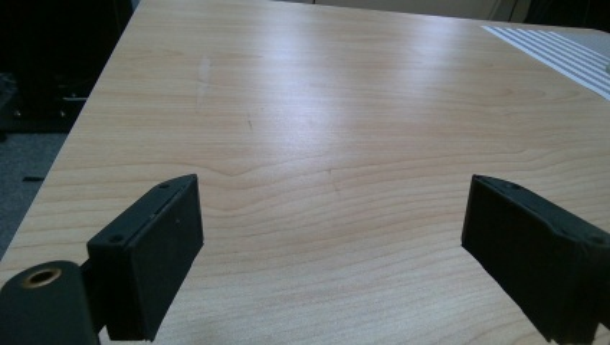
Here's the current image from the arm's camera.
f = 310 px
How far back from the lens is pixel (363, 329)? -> about 12.4 centimeters
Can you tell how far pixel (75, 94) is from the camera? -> about 119.4 centimeters
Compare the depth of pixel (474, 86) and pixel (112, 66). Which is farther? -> pixel (474, 86)
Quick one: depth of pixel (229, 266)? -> about 13.6 centimeters
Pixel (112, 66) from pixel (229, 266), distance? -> about 20.3 centimeters
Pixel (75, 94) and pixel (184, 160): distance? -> about 133.5 centimeters
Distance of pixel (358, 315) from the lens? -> about 12.8 centimeters
